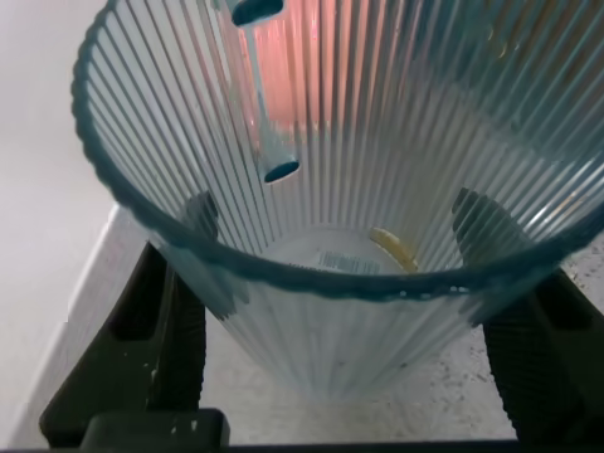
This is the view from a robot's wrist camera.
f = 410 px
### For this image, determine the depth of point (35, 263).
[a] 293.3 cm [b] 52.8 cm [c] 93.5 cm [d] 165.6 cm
b

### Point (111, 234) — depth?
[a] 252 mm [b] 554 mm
b

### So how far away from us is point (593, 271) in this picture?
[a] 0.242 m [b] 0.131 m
a

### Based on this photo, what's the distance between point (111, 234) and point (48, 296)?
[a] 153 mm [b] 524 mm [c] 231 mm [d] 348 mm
a

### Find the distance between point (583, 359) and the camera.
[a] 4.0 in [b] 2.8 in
b

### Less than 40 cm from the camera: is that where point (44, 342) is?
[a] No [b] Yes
a

